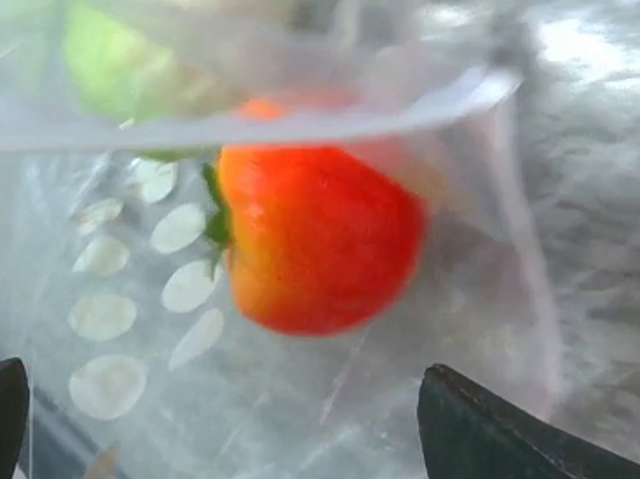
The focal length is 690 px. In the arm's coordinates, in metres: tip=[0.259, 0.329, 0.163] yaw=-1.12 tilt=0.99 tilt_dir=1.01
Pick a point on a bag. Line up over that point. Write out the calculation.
Bag: at (40, 183)
Where the gripper would land: (474, 314)
Error right in the image ≈ -0.267 m
Error up in the image ≈ 0.061 m
Image right, in the arm's axes = (cos(yaw), sin(yaw)) = (cos(-1.12), sin(-1.12)) = (0.436, -0.900)
Image up, in the arm's axes = (-sin(yaw), cos(yaw)) = (0.900, 0.436)
Move = error right * image right + error up * image up = -0.267 * (0.436, -0.900) + 0.061 * (0.900, 0.436) = (-0.062, 0.267) m
Target = tip + move = (0.259, 0.329) + (-0.062, 0.267) = (0.197, 0.596) m
Distance to move = sqrt((-0.062)^2 + 0.267^2) = 0.274 m
Lined up before moving (within 0.02 m)? 0.274 >= 0.02, so no
